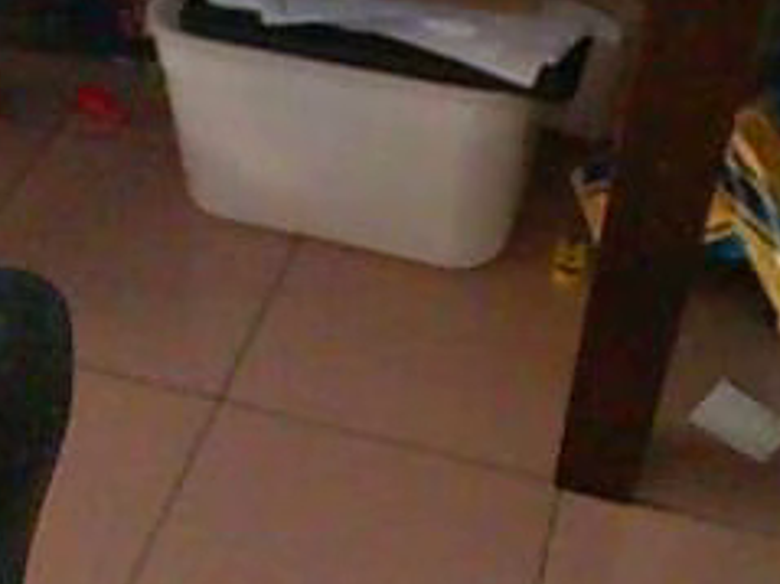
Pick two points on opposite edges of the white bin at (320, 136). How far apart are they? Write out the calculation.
True span ≈ 30.1 cm
Edge pixels: (167, 81), (517, 208)
Span in the image = √((517 − 167)² + (208 − 81)²) = 372 px
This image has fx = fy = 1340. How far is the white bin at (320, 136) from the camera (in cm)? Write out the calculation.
Distance from the camera = focal length × true span ÷ span in the image = 1340 × 30.1 ÷ 372 = 108.4 cm
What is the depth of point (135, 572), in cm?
92.9
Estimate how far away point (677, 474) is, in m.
0.992
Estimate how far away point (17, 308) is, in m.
0.091
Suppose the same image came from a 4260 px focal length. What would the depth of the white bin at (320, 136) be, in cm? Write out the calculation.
Distance from the camera = focal length × true span ÷ span in the image = 4260 × 30.1 ÷ 372 = 344.7 cm
